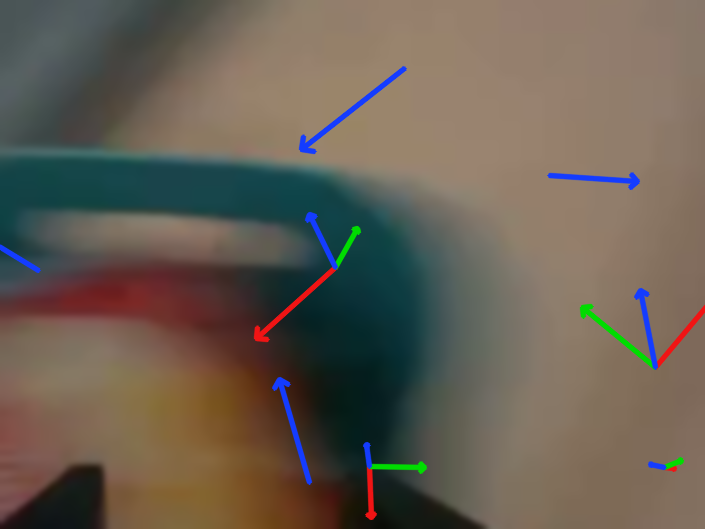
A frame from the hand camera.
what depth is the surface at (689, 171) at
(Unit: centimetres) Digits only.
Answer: 40.2
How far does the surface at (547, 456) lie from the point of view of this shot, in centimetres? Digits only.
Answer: 32.6
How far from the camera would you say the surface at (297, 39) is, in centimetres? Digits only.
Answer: 45.6
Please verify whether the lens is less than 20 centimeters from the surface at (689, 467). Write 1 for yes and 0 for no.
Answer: 0
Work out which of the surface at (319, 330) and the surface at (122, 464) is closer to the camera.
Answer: surface at (122, 464)
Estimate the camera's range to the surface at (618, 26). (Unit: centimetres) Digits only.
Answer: 45.4
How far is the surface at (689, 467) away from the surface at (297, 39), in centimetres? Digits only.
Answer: 26.3
